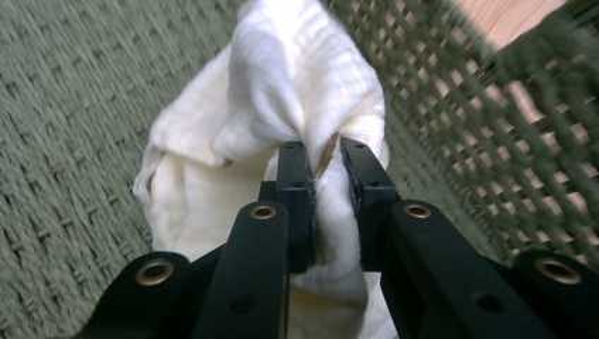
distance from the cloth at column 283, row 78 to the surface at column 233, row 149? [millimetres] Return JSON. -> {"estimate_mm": 35}
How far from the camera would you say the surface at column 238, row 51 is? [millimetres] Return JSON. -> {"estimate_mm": 117}
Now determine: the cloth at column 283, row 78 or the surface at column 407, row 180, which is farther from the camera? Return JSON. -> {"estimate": "surface at column 407, row 180"}
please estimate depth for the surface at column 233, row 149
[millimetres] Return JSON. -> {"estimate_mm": 124}
